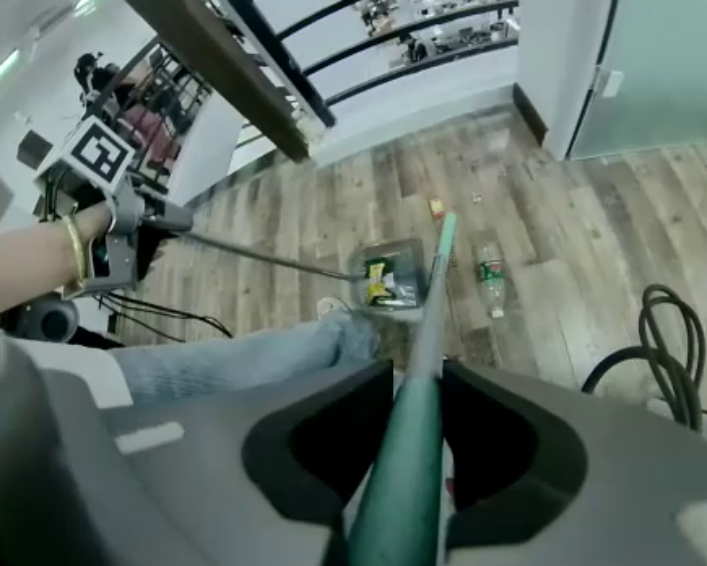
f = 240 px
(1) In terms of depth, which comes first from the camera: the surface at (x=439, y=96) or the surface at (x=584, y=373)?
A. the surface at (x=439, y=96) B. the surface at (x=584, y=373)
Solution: B
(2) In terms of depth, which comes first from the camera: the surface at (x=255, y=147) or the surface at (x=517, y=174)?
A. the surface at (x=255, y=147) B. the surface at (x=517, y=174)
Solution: B
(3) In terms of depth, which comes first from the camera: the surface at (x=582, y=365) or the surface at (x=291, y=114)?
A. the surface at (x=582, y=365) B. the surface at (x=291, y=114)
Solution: A
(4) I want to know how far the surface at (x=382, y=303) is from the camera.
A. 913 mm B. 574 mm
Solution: A
